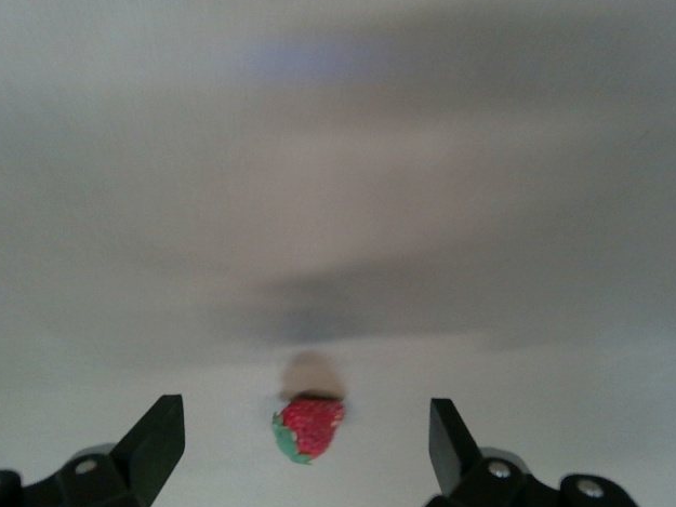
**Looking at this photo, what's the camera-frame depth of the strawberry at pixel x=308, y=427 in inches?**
about 7.9 in

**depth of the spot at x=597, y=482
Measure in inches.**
about 3.8 in

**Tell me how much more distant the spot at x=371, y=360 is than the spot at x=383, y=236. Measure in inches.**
about 1.4 in

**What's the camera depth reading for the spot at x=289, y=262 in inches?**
about 7.0 in

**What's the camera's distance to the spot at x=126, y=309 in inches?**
about 7.6 in

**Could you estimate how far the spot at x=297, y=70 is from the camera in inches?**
about 5.4 in

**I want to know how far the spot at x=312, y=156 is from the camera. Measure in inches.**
about 6.0 in

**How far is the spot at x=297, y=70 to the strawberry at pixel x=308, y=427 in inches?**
about 6.2 in

